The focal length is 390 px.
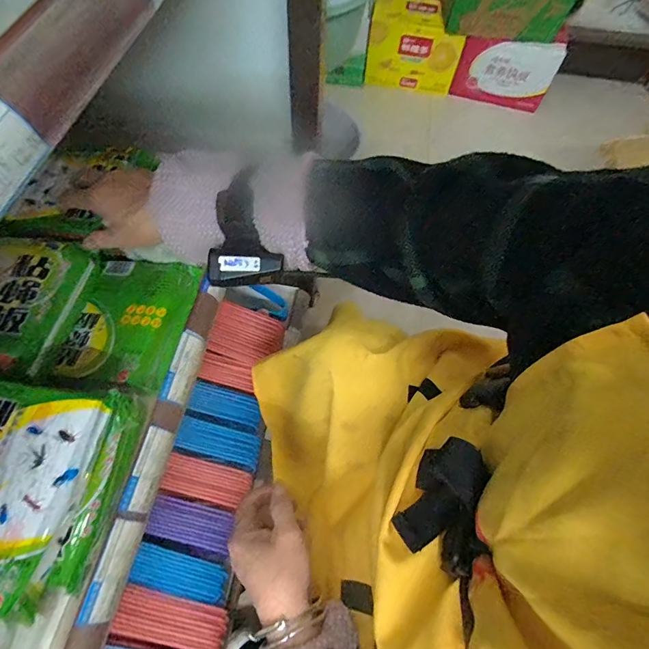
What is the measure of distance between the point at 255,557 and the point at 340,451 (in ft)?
0.526

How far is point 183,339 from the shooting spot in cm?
43.9

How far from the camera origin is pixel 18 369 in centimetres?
34.9

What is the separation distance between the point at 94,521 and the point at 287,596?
16.4cm

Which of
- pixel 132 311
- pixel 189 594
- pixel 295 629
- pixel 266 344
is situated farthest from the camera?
pixel 266 344

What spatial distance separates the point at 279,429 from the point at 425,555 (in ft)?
1.089

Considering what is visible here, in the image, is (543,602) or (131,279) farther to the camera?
(131,279)

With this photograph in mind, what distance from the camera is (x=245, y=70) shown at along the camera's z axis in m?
0.576

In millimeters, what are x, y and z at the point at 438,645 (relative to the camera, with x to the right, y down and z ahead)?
(69, 194, 233)

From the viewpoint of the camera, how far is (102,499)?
1.000 feet

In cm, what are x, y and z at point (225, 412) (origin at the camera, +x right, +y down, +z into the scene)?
(-16.2, 14.4, 63.3)

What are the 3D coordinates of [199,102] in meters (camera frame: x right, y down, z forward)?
(-0.202, -0.360, 0.627)

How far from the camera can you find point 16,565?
249 millimetres

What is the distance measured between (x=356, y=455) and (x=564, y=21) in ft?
5.412

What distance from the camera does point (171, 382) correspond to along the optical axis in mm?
418

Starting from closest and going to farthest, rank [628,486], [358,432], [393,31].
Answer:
[628,486], [358,432], [393,31]

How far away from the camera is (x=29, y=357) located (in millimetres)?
356

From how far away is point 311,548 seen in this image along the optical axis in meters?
0.461

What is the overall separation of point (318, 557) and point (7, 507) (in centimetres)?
32.2

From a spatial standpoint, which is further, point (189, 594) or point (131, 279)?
point (189, 594)

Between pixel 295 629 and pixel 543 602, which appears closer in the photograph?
pixel 543 602

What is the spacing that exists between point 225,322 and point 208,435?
19.2 cm

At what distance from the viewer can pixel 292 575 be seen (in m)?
0.327
